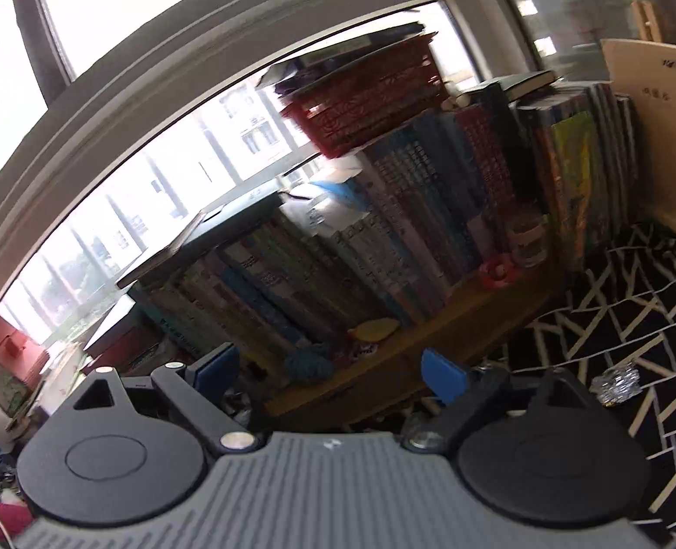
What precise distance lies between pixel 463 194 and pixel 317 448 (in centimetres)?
38.9

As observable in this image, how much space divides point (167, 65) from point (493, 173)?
47.4 cm

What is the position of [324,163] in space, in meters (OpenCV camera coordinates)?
(-0.018, -0.141, 0.398)

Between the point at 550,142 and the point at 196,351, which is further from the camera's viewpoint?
the point at 196,351

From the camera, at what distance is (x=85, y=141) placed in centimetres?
35.9

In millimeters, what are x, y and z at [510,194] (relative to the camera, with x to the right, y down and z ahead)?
(231, -107, 381)

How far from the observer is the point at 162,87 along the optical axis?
0.365 metres

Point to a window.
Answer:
[163, 165]

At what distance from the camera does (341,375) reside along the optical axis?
40.2 centimetres

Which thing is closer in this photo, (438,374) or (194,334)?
(438,374)

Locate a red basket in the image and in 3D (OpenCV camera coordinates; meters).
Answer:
(368,109), at (0.035, -0.190, 0.338)

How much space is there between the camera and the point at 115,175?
0.482 m

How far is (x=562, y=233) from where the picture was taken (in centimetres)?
35.3

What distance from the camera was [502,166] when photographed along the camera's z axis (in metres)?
0.365

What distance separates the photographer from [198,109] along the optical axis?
0.480 m

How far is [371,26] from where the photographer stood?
42.3cm

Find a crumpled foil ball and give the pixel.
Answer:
[616,383]

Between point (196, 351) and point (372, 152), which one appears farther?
point (196, 351)

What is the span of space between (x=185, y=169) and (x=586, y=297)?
0.681 metres

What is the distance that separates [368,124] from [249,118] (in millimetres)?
270
